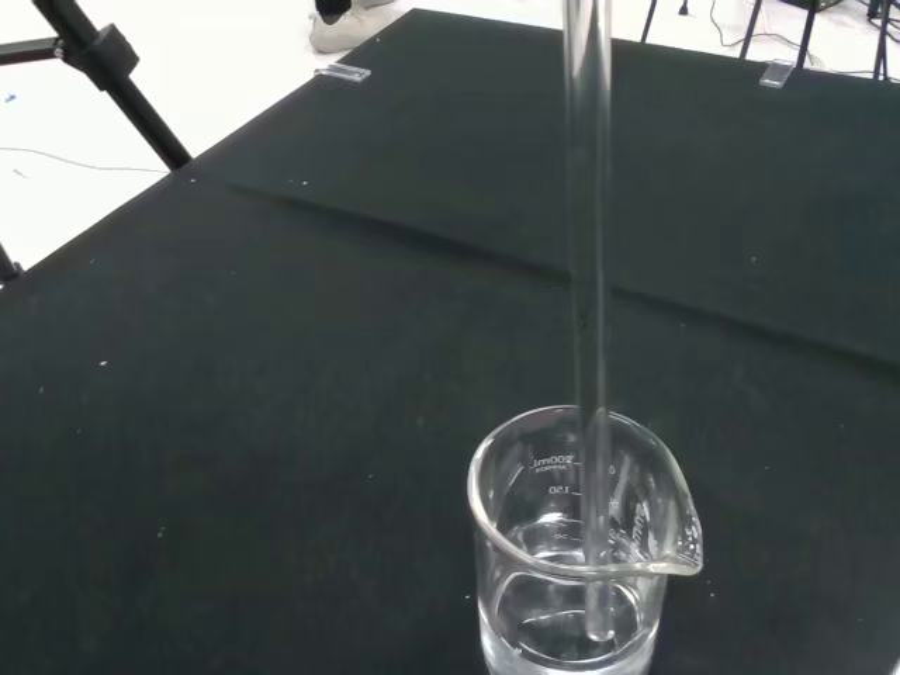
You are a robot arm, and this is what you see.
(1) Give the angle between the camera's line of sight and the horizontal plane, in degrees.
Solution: 41°
